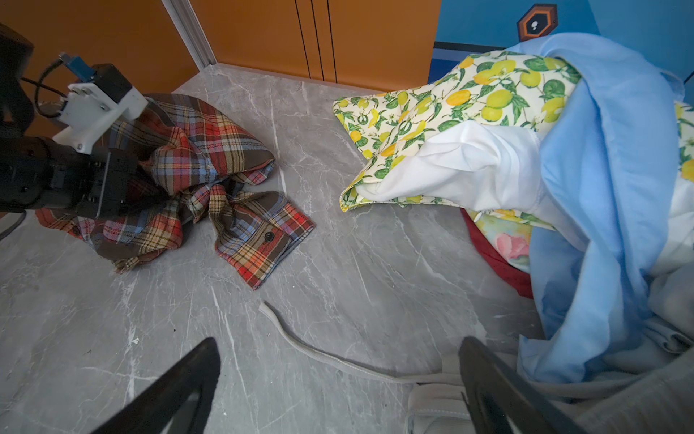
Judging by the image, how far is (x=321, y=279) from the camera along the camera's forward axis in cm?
28.9

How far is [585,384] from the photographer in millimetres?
159

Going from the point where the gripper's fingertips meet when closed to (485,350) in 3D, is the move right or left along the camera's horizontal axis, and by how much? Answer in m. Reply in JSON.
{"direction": "right", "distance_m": 0.049}

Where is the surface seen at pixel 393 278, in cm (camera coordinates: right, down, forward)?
(6.2, 7.3, 27.8)

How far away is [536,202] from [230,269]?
34.4 cm

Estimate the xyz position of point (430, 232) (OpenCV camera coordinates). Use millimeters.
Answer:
(114, 26, 304)

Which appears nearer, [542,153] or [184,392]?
[184,392]

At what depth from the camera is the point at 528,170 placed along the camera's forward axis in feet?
0.719

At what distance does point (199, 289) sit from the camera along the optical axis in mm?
301

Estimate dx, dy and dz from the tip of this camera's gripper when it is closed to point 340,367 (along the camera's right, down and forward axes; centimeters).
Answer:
(0.2, 9.2, 14.0)

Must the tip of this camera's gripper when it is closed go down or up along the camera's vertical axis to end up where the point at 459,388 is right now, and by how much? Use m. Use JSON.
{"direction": "down", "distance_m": 0.075}

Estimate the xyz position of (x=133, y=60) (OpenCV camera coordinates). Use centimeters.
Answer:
(-48.5, -32.9, 57.4)

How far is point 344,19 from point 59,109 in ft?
1.440

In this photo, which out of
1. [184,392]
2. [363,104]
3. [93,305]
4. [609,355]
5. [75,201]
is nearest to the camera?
[184,392]

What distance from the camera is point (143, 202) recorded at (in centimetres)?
29.9

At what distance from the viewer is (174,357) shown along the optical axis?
0.852 ft

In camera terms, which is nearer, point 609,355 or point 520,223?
point 609,355

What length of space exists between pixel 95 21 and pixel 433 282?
78.2 cm

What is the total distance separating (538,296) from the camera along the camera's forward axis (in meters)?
0.224

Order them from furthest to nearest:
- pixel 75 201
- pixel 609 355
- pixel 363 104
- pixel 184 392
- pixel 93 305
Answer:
pixel 363 104 → pixel 93 305 → pixel 75 201 → pixel 609 355 → pixel 184 392

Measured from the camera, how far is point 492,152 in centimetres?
21.4

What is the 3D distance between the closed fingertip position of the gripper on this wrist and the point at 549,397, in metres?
0.173

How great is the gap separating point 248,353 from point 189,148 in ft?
0.788

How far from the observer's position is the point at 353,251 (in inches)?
11.95

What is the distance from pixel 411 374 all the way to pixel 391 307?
5.7 cm

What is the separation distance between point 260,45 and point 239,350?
0.627 meters
